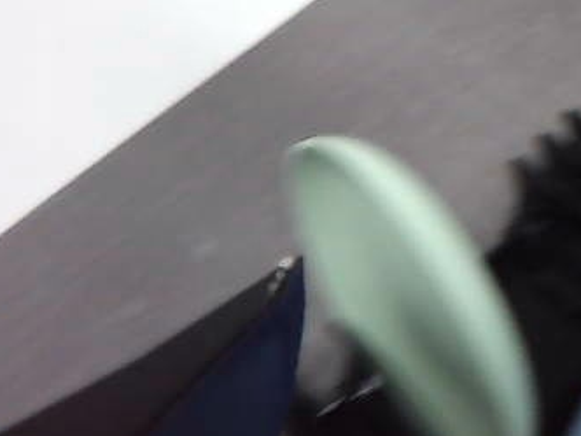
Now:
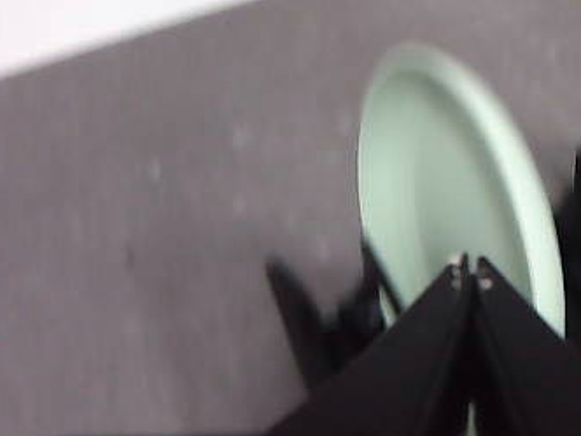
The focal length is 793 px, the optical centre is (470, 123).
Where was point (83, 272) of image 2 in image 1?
hidden
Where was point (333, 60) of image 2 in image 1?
[273, 135]
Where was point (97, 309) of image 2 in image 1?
out of view
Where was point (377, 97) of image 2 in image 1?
[294, 188]
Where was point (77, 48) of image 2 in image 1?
[32, 203]
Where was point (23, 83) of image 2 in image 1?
out of view
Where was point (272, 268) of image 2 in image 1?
hidden
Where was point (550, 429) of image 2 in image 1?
on the gripper
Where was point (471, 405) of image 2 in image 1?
on the gripper
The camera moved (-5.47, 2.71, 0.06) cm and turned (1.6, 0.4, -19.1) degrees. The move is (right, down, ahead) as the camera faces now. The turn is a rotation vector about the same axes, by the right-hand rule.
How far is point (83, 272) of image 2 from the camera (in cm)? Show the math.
In image 1: hidden, so can't triangulate
Depth by eye ≈ 54.3 cm
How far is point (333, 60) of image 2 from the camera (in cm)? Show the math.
In image 1: (273, 135)
Lens distortion: small
Corrected for the turn = (273, 135) rotated by (-1.6, -0.4, 19.1) degrees = (271, 91)
Disparity in x = 271 − 333 = -62 px
Pixels from centre = 271 − 470 = -199 px
Depth = (focal length × move right − pixels from centre × move ahead) ÷ disparity = (793 × (-5.47) − (-199) × 0.06) ÷ (-62) = (-4337.71 − (-11.94)) ÷ (-62) = -4325.77 ÷ (-62) = 69.8 cm
